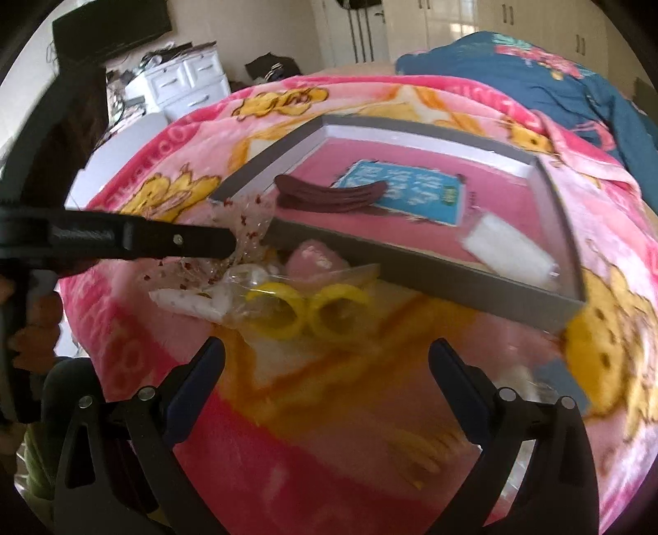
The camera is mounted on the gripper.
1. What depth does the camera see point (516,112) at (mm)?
310 mm
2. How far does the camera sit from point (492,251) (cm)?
16.1 cm
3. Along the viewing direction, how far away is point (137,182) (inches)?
14.7 in
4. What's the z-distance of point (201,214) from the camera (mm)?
261 mm
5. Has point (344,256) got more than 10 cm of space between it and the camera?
Yes
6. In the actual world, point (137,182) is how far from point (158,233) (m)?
0.429 m
